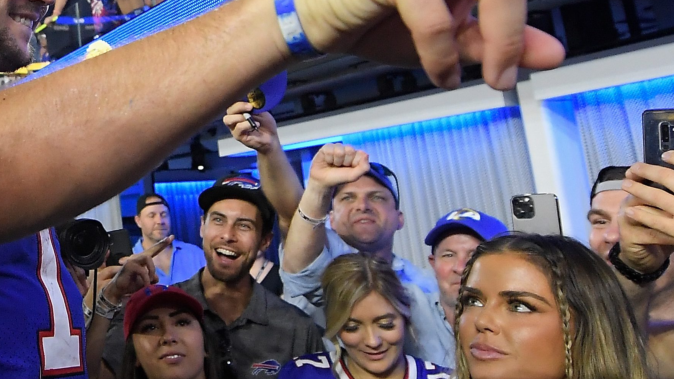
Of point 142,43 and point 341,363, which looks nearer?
point 142,43

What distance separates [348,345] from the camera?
9.17 ft

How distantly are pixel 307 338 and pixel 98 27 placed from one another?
6.10 meters

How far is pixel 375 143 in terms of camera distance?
290 inches

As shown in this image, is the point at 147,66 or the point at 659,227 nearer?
the point at 147,66

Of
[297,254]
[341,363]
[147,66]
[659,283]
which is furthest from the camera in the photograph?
[297,254]

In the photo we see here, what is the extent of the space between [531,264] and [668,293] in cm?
85

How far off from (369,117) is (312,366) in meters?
4.00

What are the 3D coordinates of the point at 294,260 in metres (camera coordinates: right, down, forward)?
(-0.18, 0.30, 3.39)

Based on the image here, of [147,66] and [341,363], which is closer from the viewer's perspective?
[147,66]

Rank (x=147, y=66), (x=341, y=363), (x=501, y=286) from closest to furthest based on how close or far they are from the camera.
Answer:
(x=147, y=66)
(x=501, y=286)
(x=341, y=363)

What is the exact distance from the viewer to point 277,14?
2.01 feet

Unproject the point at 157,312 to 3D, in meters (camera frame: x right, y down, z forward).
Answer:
(-0.60, 0.42, 2.71)

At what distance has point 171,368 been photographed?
258 cm

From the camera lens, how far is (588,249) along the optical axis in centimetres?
194

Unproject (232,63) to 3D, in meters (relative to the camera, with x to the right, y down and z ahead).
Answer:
(-0.08, -0.10, 0.60)

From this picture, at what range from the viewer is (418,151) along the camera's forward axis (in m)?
6.95

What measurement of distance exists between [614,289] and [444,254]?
1.43 meters

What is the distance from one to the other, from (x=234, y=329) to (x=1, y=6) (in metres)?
2.01

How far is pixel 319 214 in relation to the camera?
3.17 metres

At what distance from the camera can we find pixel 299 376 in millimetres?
2810

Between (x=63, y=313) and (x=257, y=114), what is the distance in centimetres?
184

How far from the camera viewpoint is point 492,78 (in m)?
0.62
